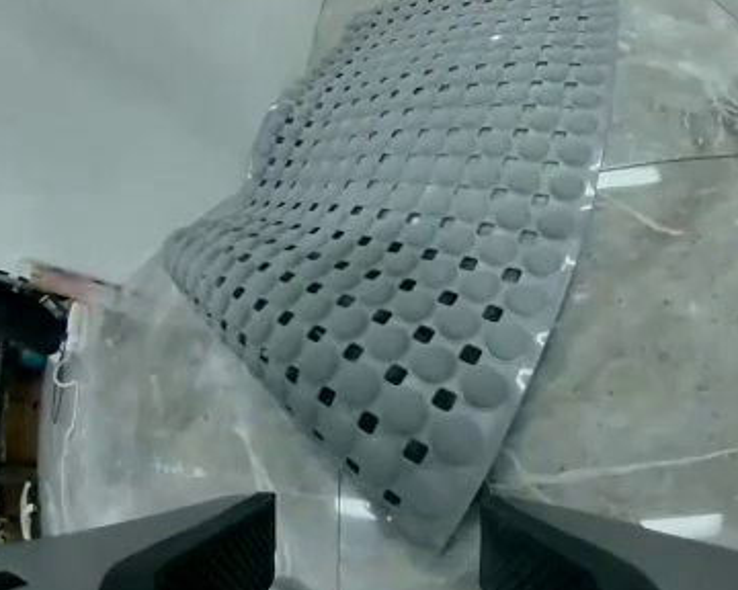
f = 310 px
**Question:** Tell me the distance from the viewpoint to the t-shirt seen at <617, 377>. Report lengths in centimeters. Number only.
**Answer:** no t-shirt in view

**Question:** bath mat visible? Return a boolean.
**Answer:** true

